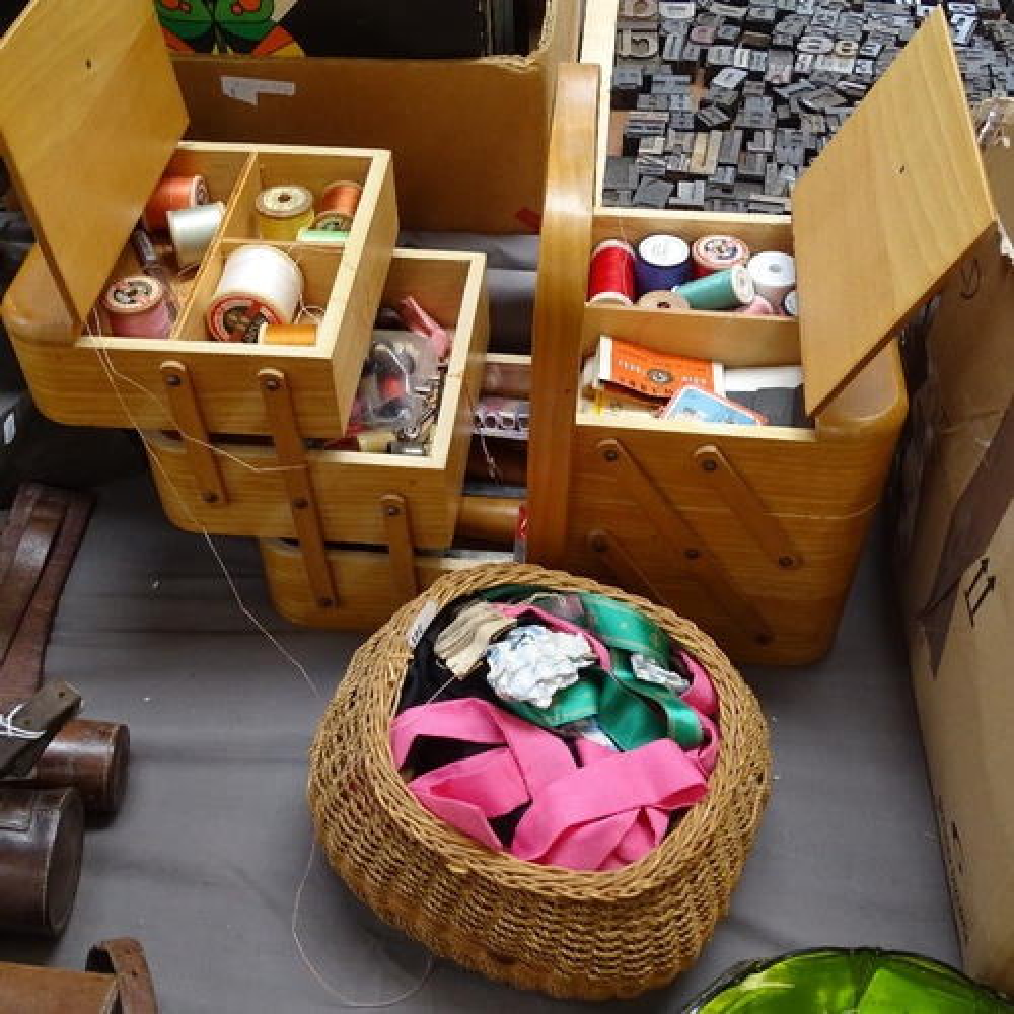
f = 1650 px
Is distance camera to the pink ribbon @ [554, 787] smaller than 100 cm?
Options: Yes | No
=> Yes
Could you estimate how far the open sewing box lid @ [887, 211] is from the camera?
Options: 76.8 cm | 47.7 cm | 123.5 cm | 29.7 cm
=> 76.8 cm
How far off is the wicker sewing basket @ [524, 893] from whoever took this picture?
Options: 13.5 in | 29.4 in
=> 29.4 in
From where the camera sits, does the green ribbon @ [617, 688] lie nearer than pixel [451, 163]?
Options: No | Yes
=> Yes
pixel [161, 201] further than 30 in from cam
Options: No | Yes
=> Yes
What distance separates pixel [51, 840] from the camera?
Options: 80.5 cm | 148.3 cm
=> 80.5 cm
